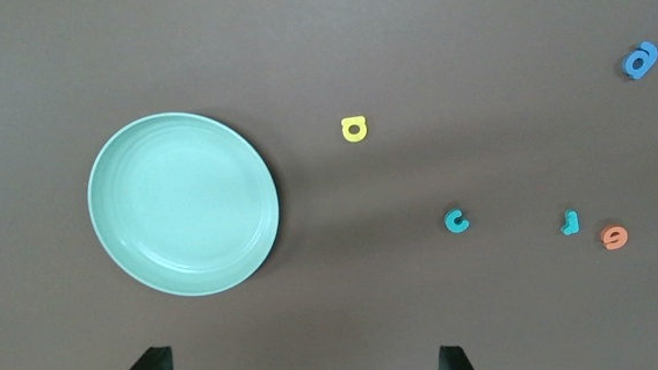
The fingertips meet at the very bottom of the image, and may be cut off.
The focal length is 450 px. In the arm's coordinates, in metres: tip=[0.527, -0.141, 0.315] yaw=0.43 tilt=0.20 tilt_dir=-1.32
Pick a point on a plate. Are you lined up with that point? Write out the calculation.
Plate: at (183, 195)
Spot straight below the gripper: (336, 158)
Gap right in the image ≈ -0.163 m
Gap up in the image ≈ -0.036 m
Image right, in the arm's axes = (cos(yaw), sin(yaw)) = (cos(0.43), sin(0.43)) = (0.909, 0.417)
Image up, in the arm's axes = (-sin(yaw), cos(yaw)) = (-0.417, 0.909)
Move = gap right · image right + gap up · image up = -0.163 · (0.909, 0.417) + (-0.036) · (-0.417, 0.909) = (-0.133, -0.101) m
Target = tip + move = (0.527, -0.141) + (-0.133, -0.101) = (0.394, -0.242) m
Length of the move = √((-0.133)² + (-0.101)²) = 0.167 m
Lined up (within 0.02 m)? 0.167 ≥ 0.02, so no
